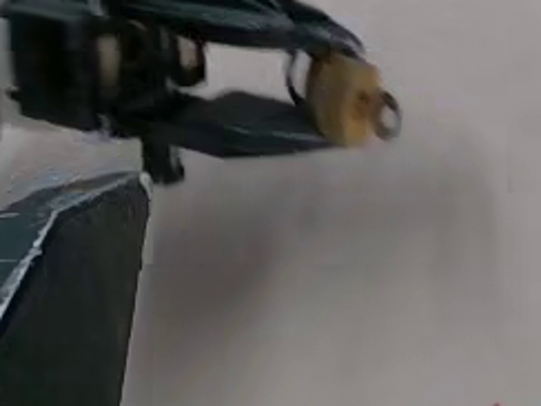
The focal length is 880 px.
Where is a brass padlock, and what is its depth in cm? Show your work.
Pixel: (346, 98)
Opposite edges: (321, 55), (372, 139)
Apparent size = sqrt((372 - 321)**2 + (139 - 55)**2) = 98 px
Real size ~ 2.9 cm
Depth = focal length * real size / apparent size = 880 * 2.9 / 98 = 26.0 cm
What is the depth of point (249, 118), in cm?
25.7
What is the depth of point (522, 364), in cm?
22.5
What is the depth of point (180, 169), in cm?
28.4
